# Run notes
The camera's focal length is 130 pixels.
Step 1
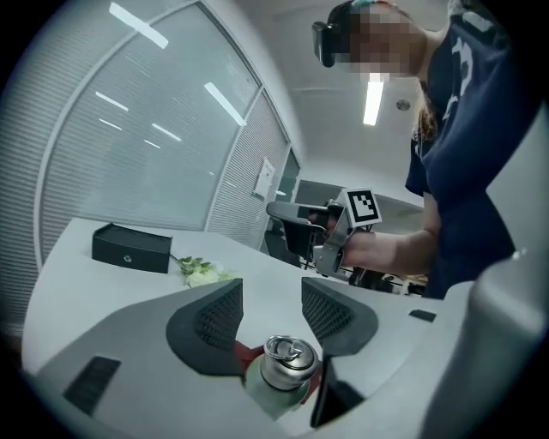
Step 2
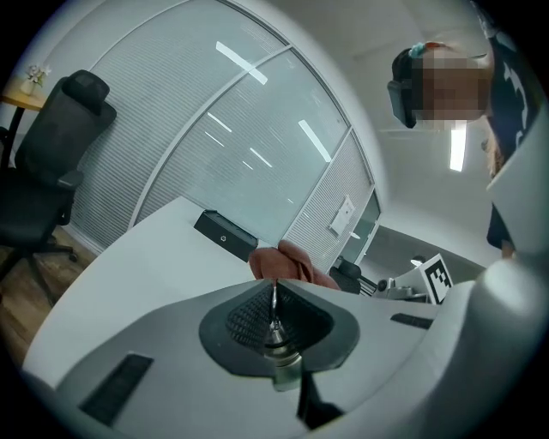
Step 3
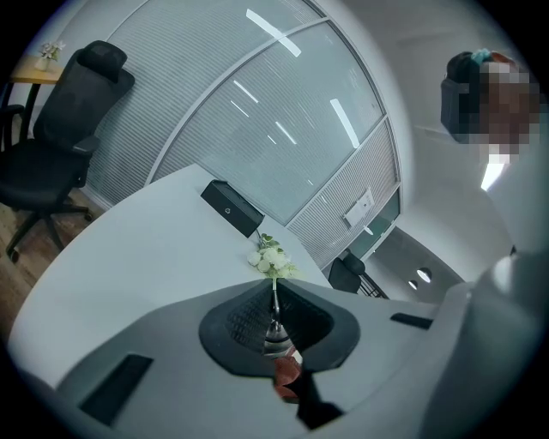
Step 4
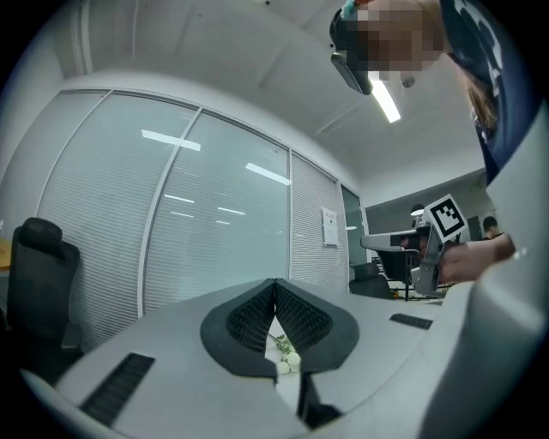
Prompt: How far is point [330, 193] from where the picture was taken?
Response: 1832 mm

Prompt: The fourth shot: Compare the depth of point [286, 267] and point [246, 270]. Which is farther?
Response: Point [286, 267]

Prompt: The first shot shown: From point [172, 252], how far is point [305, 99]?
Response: 2889 mm

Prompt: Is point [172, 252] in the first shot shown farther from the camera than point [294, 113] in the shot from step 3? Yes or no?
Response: No

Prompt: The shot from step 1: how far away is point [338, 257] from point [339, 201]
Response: 93 mm

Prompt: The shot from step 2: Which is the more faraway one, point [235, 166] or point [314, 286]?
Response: Point [235, 166]

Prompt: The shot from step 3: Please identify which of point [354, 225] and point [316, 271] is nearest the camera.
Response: Point [316, 271]

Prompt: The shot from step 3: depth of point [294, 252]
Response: 740 mm

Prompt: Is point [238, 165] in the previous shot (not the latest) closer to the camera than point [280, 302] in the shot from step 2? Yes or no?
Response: No

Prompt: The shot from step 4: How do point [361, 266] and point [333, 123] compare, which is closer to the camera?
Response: Point [361, 266]

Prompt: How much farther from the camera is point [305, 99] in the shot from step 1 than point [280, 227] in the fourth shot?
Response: 711 mm

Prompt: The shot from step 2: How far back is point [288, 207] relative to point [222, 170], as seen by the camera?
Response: 328 mm

